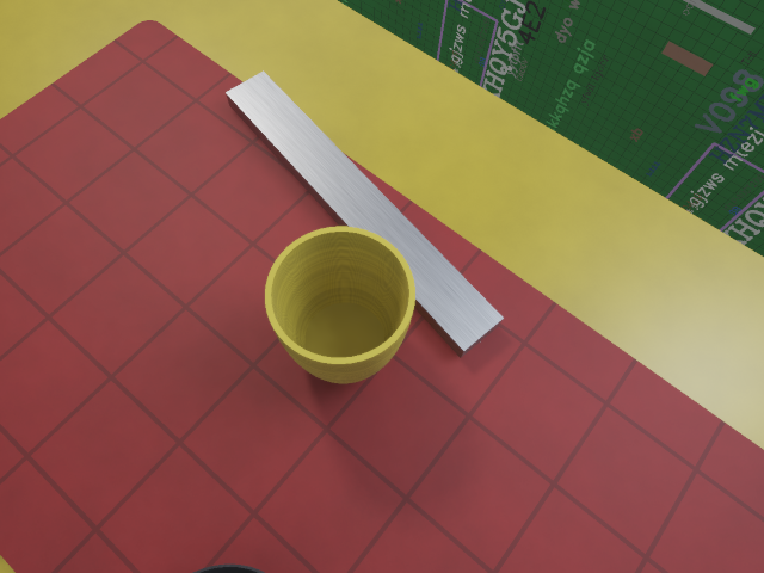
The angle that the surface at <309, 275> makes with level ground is 83°.
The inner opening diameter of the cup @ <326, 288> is 65 millimeters.
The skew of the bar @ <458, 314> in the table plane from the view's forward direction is 44°.
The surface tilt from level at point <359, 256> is 86°.
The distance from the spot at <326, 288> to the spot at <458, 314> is 78 millimeters.
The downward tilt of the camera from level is 66°.
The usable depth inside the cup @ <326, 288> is 69 millimeters.
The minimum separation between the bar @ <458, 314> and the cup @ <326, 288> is 16 millimeters.
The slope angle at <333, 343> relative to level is 0°.
